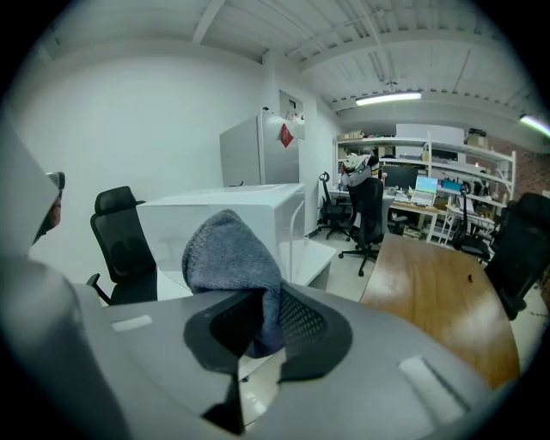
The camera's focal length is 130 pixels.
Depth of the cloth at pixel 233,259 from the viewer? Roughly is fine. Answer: ~4in
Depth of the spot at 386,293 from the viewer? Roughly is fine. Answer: ~11in
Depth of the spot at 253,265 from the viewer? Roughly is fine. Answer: ~4in
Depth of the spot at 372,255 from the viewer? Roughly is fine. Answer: ~55in
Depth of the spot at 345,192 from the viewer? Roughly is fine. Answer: ~93in
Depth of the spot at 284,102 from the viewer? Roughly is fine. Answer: ~51in
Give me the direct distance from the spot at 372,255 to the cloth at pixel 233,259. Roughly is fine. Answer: ~74in
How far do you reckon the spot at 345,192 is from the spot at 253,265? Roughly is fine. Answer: ~107in
